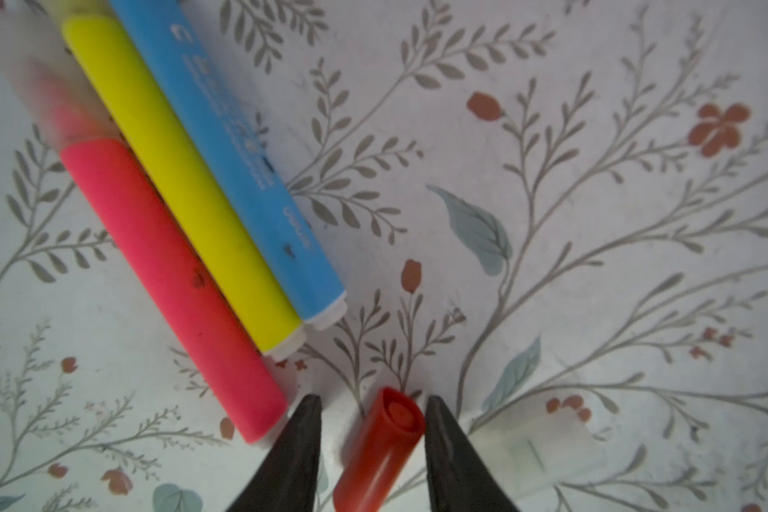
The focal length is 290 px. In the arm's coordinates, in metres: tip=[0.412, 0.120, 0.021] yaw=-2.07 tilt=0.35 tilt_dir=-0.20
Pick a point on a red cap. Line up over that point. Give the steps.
Red cap: pixel (391, 432)
Where the gripper would land: (370, 412)
Gap right in the image ≈ 0.007 m
Gap up in the image ≈ -0.001 m
Image right, in the arm's axes = (cos(yaw), sin(yaw)) = (cos(-2.07), sin(-2.07)) = (-0.479, -0.878)
Image up, in the arm's axes = (-sin(yaw), cos(yaw)) = (0.878, -0.479)
Move = gap right · image right + gap up · image up = 0.007 · (-0.479, -0.878) + (-0.001) · (0.878, -0.479) = (-0.004, -0.006) m
New position = tip + move = (0.412, 0.120) + (-0.004, -0.006) = (0.408, 0.114) m
Length of the move = √((-0.004)² + (-0.006)²) = 0.007 m
Lined up before moving (within 0.02 m)? 0.007 < 0.02, so yes
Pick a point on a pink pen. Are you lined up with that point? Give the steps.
Pink pen: pixel (53, 68)
Where the gripper would land: (370, 412)
Gap right in the image ≈ -0.094 m
Gap up in the image ≈ 0.102 m
Image right, in the arm's axes = (cos(yaw), sin(yaw)) = (cos(-2.07), sin(-2.07)) = (-0.479, -0.878)
Image up, in the arm's axes = (-sin(yaw), cos(yaw)) = (0.878, -0.479)
Move = gap right · image right + gap up · image up = -0.094 · (-0.479, -0.878) + 0.102 · (0.878, -0.479) = (0.135, 0.034) m
New position = tip + move = (0.412, 0.120) + (0.135, 0.034) = (0.547, 0.154) m
Length of the move = √(0.135² + 0.034²) = 0.139 m
Lined up (within 0.02 m)? 0.139 ≥ 0.02, so no
